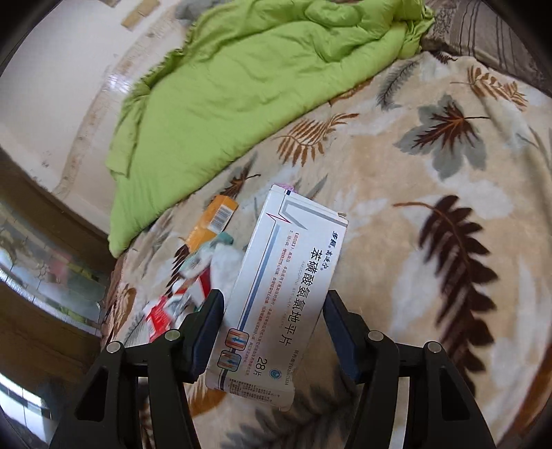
the point at (139, 96) z-depth = 18.5 inches
camera depth of the point at (177, 118) = 18.2 inches
farther of the point at (202, 407) and the point at (419, 248) = the point at (202, 407)
the point at (285, 356) distance from viewpoint = 3.9 inches
the point at (285, 356)–the point at (358, 261) distance = 3.9 inches
